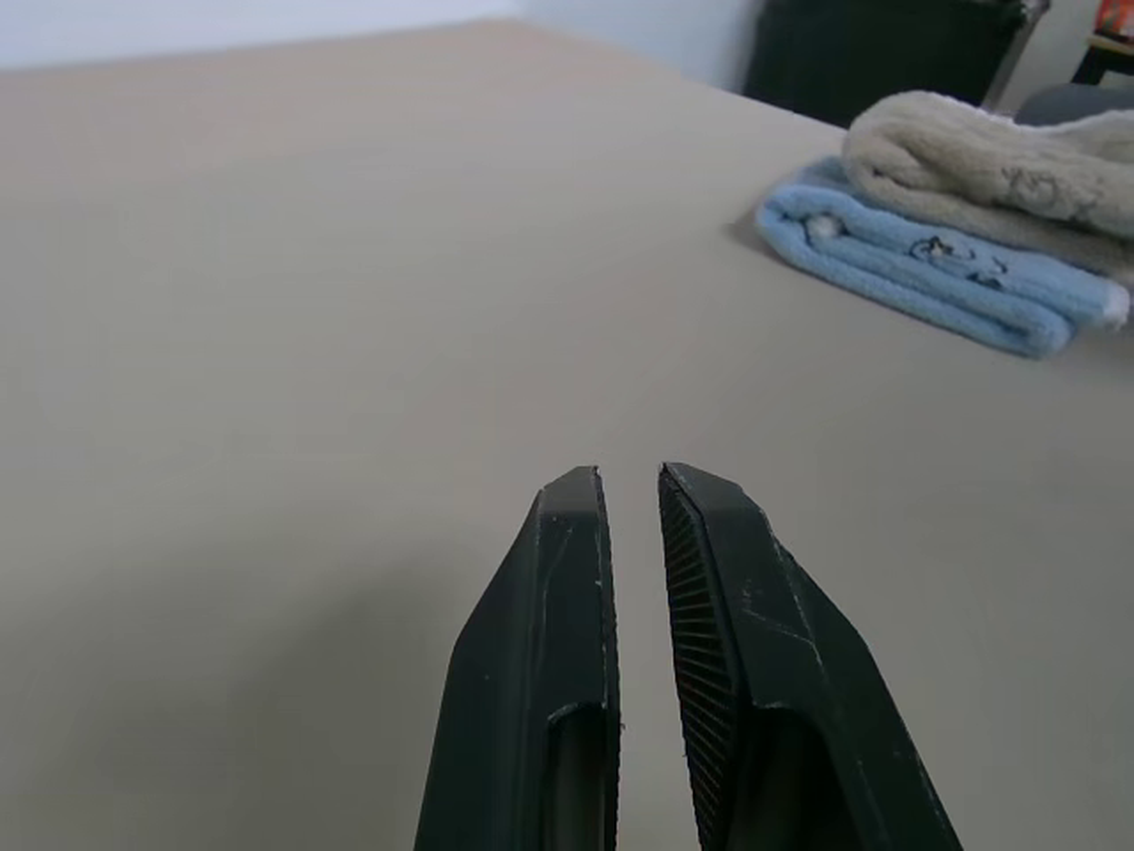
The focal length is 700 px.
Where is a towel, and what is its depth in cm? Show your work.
Position in the image: (1021, 302)
Edges: (772, 193), (1076, 329)
Span in the image = sqrt((1076 - 772)^2 + (329 - 193)^2) = 333 px
Physical span: about 14.6 cm
Distance from the camera = focal length * physical span / span in the image = 700 * 14.6 / 333 = 30.7 cm
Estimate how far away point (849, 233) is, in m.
0.33
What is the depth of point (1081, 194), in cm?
30.2
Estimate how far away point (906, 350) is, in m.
0.28
